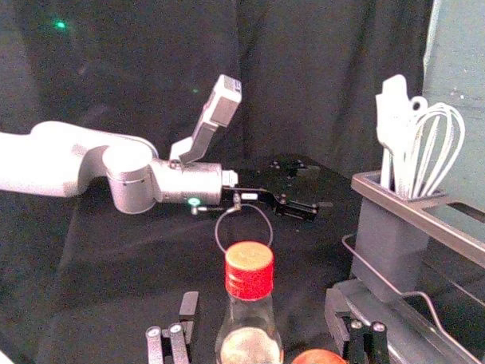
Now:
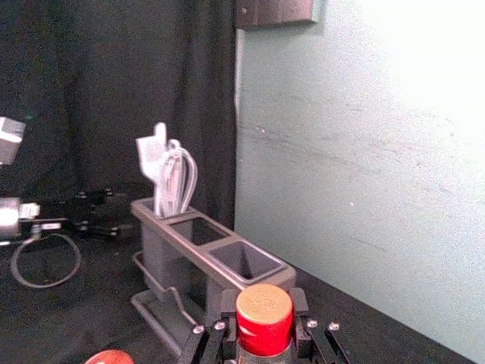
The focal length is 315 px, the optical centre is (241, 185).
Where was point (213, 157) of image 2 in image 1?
hidden
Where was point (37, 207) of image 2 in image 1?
[236, 175]
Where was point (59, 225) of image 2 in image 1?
[256, 196]
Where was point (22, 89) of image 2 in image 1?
[204, 56]
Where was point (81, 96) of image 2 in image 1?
[254, 62]
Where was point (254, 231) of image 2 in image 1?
hidden
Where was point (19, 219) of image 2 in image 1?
[222, 186]
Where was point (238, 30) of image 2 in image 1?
out of view
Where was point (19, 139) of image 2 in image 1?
[240, 96]
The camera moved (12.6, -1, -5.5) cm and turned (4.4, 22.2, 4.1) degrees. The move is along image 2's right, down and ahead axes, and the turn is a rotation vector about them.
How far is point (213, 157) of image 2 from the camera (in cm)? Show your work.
Match in image 1: hidden, so can't triangulate
Depth by eye ≈ 104.1 cm
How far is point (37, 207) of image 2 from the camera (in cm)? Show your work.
Match in image 1: (236, 175)
Lens distortion: small
Corrected for the turn = (236, 175) rotated by (-4.4, -22.2, -4.1) degrees = (107, 205)
Shift in x = 107 − 37 = 70 px
Pixels from centre = 107 − 241 = -134 px
Depth = (focal length × move right − pixels from centre × move ahead) ÷ shift = (315 × 12.6 − (-134) × (-5.5)) ÷ 70 = (3969 − 737) ÷ 70 = 3232 ÷ 70 = 46.2 cm
